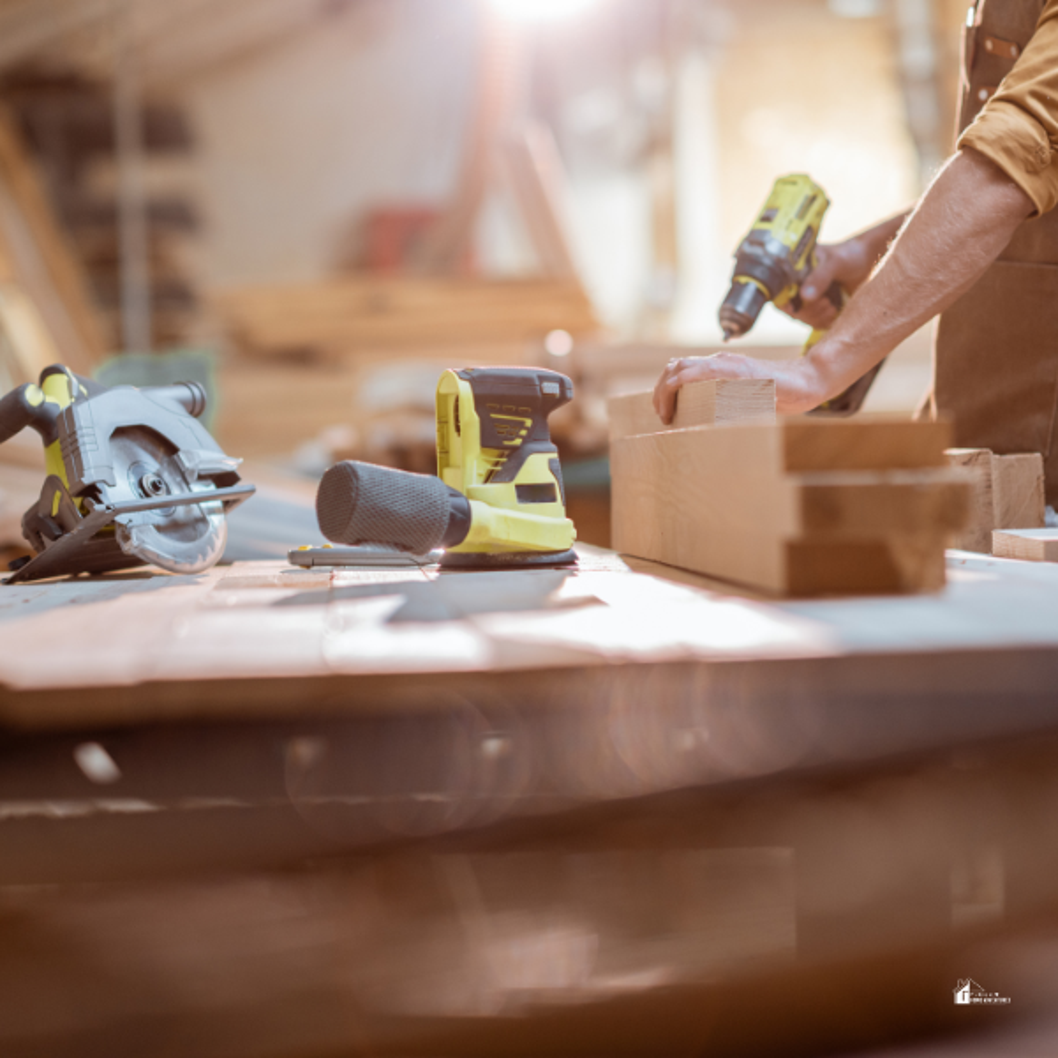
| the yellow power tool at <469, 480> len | 27 cm |
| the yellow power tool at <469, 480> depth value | 146 cm |
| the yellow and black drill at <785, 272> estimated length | 27 cm |
